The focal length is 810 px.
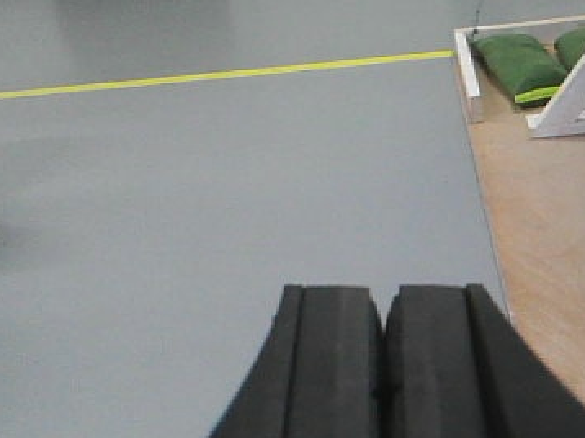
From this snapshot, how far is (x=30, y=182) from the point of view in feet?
7.405

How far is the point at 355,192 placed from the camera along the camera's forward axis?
1.933 meters

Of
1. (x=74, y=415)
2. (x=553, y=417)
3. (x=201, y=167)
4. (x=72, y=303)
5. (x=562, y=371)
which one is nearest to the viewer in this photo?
(x=553, y=417)

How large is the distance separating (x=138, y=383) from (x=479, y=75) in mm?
1372

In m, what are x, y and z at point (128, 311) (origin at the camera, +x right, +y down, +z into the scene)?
(-0.323, 0.180, 1.692)

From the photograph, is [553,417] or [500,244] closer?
[553,417]

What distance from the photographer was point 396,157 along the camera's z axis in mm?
2045

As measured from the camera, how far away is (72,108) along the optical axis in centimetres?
264.9

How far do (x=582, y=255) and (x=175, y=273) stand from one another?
84.2 centimetres

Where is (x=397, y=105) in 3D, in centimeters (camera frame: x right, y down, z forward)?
(30.3, -32.8, 230.0)

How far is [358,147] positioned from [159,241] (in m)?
0.572

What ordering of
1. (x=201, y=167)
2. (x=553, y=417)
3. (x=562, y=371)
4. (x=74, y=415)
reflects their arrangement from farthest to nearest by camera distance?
(x=201, y=167) > (x=74, y=415) > (x=562, y=371) > (x=553, y=417)

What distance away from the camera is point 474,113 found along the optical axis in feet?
6.843

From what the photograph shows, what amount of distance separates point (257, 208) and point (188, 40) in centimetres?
135.1

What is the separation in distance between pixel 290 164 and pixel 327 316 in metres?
1.999

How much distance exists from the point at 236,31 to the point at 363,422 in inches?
121.42

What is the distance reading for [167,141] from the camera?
234.2 cm

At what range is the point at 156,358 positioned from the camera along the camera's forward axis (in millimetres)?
1552

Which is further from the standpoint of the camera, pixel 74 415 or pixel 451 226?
pixel 451 226

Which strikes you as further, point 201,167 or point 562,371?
point 201,167

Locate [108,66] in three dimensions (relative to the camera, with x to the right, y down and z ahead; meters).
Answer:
(-0.655, -0.551, 2.945)

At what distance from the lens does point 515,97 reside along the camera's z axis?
2095 mm

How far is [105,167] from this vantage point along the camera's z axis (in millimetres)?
2262
